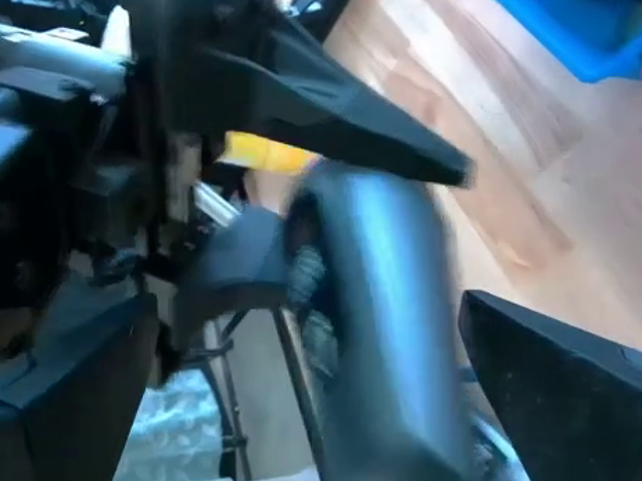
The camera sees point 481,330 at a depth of 4.0 inches.
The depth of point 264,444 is 78.0 inches.
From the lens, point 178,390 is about 83.7 inches away.
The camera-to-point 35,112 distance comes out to 4.1 inches.
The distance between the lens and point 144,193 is 5.0 inches.
